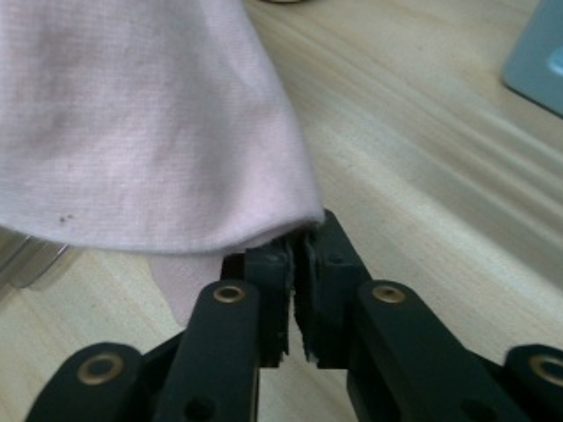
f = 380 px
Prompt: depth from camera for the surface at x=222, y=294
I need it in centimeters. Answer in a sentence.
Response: Measured from the camera, the surface at x=222, y=294 is 6.8 centimeters away.

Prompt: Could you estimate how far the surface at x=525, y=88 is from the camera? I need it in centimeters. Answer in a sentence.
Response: The surface at x=525, y=88 has a depth from the camera of 12.5 centimeters.

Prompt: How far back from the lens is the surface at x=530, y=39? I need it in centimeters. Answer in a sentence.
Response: The surface at x=530, y=39 sits 10.9 centimeters from the camera.

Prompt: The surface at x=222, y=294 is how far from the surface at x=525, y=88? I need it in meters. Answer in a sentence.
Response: The distance separating the surface at x=525, y=88 and the surface at x=222, y=294 is roughly 0.116 meters.

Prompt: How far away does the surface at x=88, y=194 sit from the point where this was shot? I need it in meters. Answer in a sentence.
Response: The estimated depth of the surface at x=88, y=194 from the camera is 0.059 meters.

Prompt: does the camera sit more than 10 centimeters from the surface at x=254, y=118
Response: no

